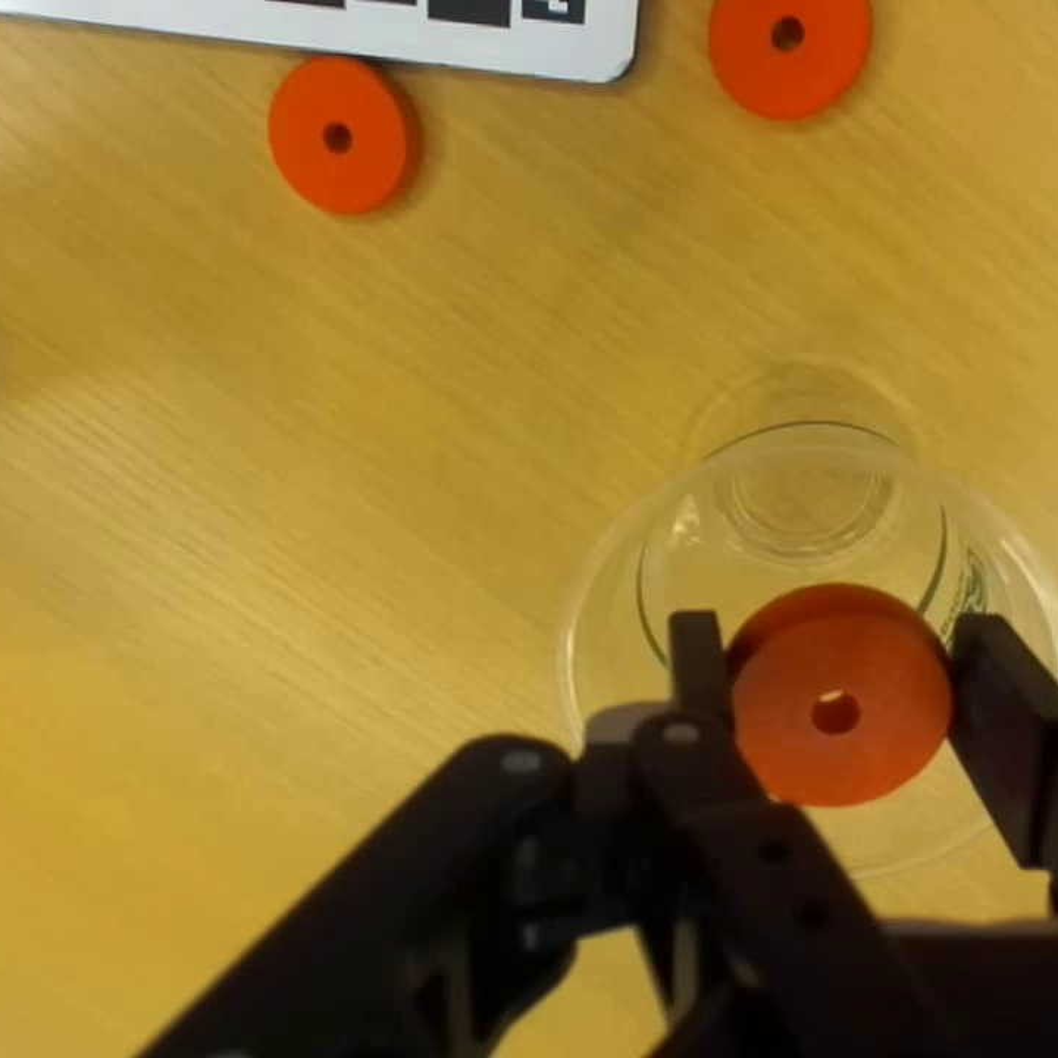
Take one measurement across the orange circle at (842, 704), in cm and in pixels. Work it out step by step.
Actual size ≈ 3.6 cm
Endpoints: (833, 585), (851, 804)
Size in pixels = √((851 - 833)² + (804 - 585)²) = 220 px
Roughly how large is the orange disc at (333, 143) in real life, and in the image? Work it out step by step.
Actual size ≈ 3.7 cm
Endpoints: (291, 185), (391, 86)
Size in pixels = √((391 - 291)² + (185 - 86)²) = 141 px
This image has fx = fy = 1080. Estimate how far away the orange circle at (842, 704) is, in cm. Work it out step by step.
Distance = focal length · actual size / size in pixels = 1080 · 3.6 / 220 = 17.7 cm
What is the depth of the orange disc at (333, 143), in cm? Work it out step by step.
Distance = focal length · actual size / size in pixels = 1080 · 3.7 / 141 = 28.3 cm
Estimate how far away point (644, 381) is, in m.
0.294
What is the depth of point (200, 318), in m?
0.303
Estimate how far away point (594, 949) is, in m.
0.388
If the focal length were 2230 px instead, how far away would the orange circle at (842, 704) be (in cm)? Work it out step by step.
Distance = focal length · actual size / size in pixels = 2230 · 3.6 / 220 = 36.5 cm
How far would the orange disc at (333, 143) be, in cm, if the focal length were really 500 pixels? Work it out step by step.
Distance = focal length · actual size / size in pixels = 500 · 3.7 / 141 = 13.1 cm
